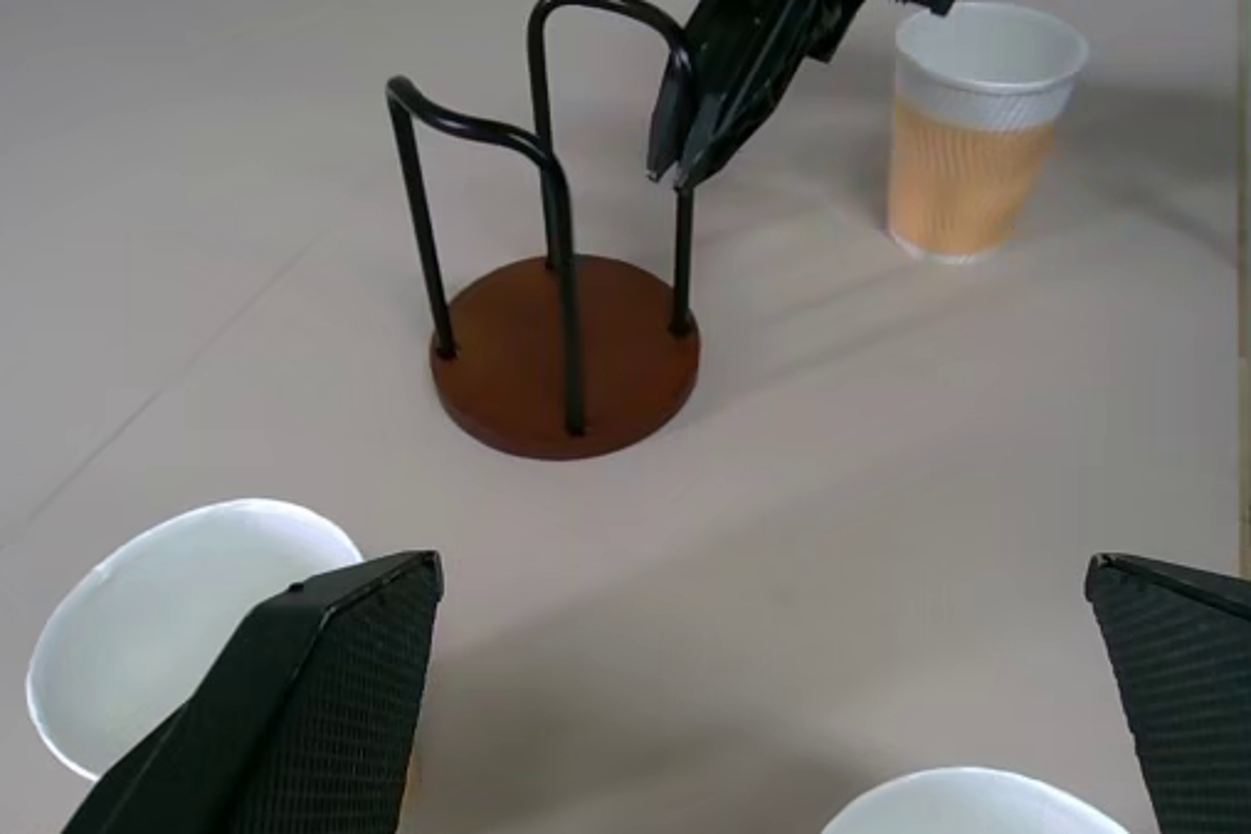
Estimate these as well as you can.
Relative to the camera, what is the 3D location of the yellow-tan ribbed paper cup? Give three values in cm along the axes x right, y down, z forward.
12.0, -13.4, 37.8

